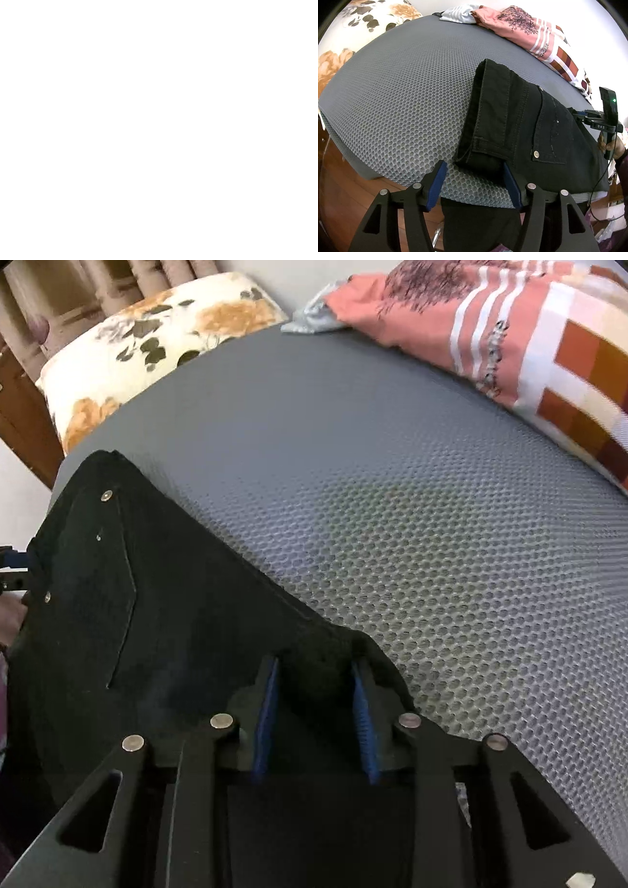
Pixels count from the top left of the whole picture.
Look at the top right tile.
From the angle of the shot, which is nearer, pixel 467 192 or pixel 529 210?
pixel 529 210

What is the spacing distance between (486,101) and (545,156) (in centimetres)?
11.5

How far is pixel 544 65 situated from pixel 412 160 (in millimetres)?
531

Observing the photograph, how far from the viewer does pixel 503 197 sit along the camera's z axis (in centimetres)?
12.3

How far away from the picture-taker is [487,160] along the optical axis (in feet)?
0.345

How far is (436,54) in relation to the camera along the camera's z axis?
0.194 meters

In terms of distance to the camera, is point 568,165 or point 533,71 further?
point 533,71

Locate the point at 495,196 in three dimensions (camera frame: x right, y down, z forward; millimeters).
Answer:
(25, 76, 120)

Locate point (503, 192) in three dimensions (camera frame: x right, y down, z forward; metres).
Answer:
(0.035, 0.074, 0.126)

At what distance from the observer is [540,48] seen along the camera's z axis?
1.045 ft

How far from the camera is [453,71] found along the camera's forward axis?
18.6 centimetres

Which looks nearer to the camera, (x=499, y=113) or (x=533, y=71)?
(x=499, y=113)

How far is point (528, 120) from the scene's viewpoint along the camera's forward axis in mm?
141

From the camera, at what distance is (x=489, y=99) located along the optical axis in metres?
0.120

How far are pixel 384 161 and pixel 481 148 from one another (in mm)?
105

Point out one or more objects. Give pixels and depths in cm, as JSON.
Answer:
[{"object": "black pants", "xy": [521, 123], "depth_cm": 13.4}, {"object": "bed", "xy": [399, 100], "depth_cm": 13.4}]

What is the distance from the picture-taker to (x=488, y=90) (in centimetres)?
12.3

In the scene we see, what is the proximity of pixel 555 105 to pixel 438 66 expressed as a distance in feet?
0.715
